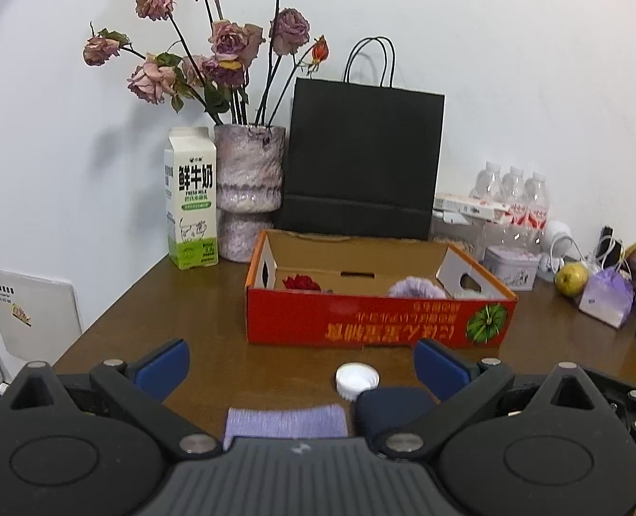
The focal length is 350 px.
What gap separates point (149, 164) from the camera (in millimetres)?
668

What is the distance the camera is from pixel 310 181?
22.52 inches

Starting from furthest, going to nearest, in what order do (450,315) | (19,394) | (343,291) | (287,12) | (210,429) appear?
1. (343,291)
2. (287,12)
3. (450,315)
4. (210,429)
5. (19,394)

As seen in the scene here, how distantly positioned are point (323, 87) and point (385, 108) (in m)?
0.11

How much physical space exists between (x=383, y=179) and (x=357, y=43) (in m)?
0.29

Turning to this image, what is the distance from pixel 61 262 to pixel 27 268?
0.16 m

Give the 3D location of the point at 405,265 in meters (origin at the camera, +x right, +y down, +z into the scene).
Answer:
(0.152, 0.012, 0.600)

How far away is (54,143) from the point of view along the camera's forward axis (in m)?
0.64

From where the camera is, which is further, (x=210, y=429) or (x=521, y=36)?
(x=521, y=36)

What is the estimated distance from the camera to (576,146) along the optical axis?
632 mm

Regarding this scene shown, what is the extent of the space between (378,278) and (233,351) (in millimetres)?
310

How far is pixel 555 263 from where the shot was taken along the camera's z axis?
2.164 ft

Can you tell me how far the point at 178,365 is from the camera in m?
0.12

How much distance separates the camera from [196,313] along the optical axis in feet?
1.42

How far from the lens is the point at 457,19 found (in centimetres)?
55.8

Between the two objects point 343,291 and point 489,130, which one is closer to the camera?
point 343,291

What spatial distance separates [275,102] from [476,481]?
0.68 meters

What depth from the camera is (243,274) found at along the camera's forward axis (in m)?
0.56

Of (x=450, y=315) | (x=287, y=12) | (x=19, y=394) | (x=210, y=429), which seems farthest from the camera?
(x=287, y=12)

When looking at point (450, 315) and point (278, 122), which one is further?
point (278, 122)

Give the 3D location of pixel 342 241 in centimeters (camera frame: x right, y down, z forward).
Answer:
(4.0, -2.8, 57.9)

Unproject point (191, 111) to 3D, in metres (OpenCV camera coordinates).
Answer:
(-0.252, -0.296, 0.633)

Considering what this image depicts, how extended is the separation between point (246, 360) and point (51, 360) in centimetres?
92.3
